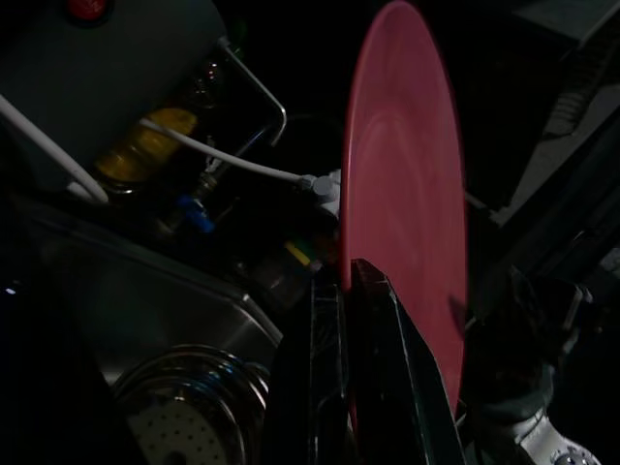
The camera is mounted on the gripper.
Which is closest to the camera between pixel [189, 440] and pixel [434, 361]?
Pixel [434, 361]
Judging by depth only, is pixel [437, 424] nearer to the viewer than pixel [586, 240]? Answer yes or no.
Yes
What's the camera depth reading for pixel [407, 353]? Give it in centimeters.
7.1 cm
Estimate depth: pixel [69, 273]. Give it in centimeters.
39.6 cm
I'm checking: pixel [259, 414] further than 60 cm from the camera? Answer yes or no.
No
